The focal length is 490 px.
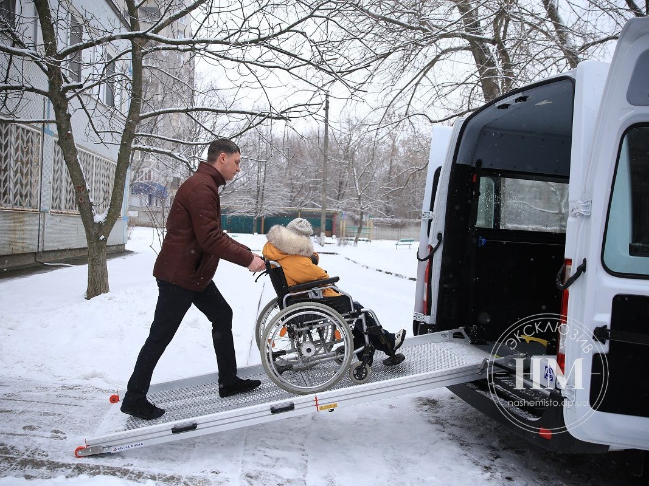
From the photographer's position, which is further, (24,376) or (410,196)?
(410,196)

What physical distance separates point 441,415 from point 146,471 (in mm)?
2511

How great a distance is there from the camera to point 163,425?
3170 millimetres

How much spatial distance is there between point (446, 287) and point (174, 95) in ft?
39.6

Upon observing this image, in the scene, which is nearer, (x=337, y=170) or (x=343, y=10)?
(x=343, y=10)

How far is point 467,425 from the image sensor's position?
13.7 ft

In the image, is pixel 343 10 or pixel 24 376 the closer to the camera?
pixel 24 376

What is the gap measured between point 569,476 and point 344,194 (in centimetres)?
5091

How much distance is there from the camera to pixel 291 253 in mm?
3815

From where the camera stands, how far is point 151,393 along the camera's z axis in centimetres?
389

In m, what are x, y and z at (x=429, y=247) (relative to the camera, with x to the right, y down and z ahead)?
(1.03, 0.04, 4.85)

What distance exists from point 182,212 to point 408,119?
10.3 m

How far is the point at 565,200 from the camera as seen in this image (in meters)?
5.15

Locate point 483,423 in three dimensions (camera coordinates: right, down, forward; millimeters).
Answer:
(1380, 1567, 4262)

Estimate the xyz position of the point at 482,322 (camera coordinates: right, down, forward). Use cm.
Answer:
(156, 78, 484)

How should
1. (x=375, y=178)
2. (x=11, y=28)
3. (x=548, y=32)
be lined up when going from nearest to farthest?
1. (x=11, y=28)
2. (x=548, y=32)
3. (x=375, y=178)

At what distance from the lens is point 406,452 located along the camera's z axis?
3554 mm

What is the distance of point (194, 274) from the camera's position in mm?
3544

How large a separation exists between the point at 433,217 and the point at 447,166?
0.50 metres

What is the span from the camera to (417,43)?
10417 millimetres

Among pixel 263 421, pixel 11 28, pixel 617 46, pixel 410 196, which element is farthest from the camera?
pixel 410 196

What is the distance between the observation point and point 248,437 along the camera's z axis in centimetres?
366

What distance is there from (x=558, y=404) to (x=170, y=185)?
607 inches
